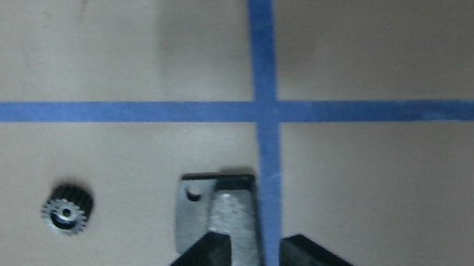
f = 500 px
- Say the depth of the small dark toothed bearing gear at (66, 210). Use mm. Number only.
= 237
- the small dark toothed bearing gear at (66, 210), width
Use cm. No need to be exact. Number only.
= 2
